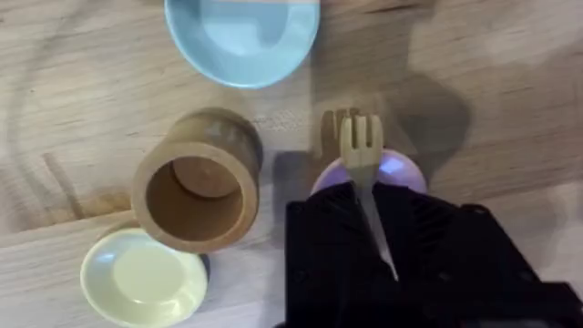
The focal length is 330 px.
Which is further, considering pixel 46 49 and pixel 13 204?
pixel 13 204

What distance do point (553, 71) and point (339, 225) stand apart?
7.01 inches

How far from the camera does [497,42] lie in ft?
0.659

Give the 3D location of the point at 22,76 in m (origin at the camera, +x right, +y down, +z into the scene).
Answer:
(-0.145, -0.049, 0.180)

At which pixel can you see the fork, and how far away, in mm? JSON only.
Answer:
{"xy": [363, 157], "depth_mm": 210}

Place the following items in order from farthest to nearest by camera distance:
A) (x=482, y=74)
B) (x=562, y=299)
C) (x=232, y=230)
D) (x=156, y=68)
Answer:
(x=482, y=74) → (x=156, y=68) → (x=232, y=230) → (x=562, y=299)

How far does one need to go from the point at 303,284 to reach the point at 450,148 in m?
0.154

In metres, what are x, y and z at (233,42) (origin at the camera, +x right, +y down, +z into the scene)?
(-0.030, -0.068, 0.182)

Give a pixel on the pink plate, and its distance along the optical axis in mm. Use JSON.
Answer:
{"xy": [399, 170], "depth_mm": 211}

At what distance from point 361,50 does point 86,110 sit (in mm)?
162

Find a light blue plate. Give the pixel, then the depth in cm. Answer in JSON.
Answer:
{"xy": [242, 34], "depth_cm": 18.1}

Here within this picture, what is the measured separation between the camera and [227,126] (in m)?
0.185

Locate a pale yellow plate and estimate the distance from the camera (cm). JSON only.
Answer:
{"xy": [144, 279], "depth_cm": 22.6}

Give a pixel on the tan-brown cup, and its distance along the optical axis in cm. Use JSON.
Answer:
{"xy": [195, 185], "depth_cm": 20.0}

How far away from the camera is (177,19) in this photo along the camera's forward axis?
0.557 ft

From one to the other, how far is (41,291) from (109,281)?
0.048 meters

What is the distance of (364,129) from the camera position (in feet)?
0.643

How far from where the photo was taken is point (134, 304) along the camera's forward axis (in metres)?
0.230

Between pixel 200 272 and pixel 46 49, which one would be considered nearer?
pixel 46 49

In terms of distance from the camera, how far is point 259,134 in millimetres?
204

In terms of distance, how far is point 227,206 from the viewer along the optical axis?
0.617ft

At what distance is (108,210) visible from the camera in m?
0.211
